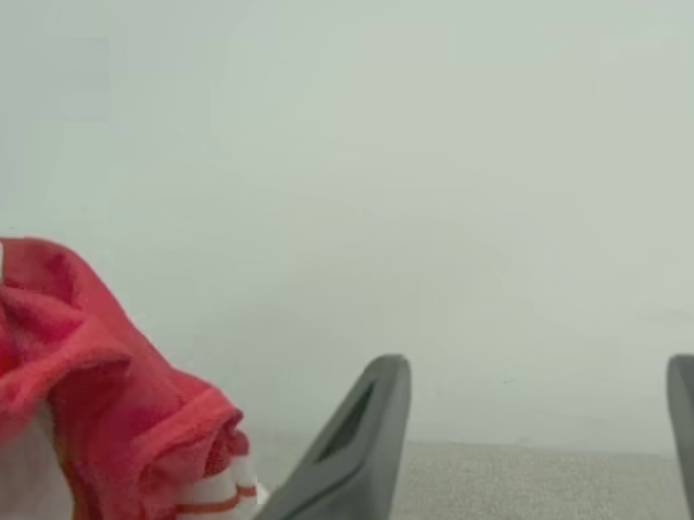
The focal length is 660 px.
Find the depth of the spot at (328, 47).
Along the camera's viewing axis, the spot at (328, 47) is 61 cm out.
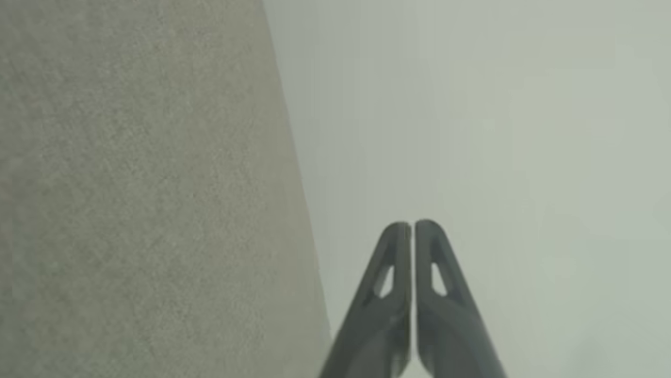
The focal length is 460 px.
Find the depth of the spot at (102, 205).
Along the camera's viewing axis, the spot at (102, 205) is 19 cm out.
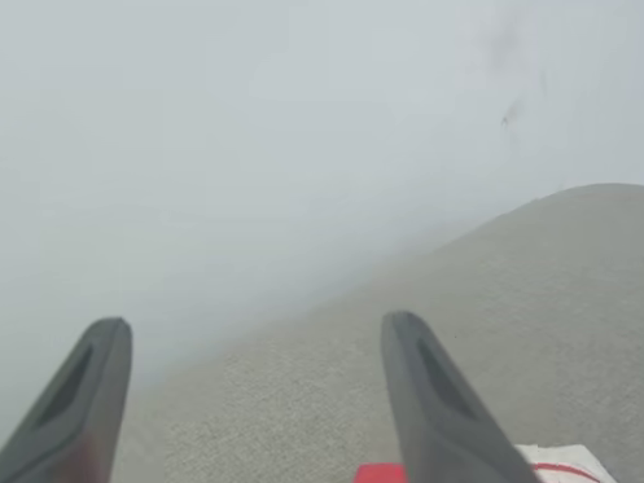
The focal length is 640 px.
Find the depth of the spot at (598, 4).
Along the camera's viewing axis, the spot at (598, 4) is 84 cm out.
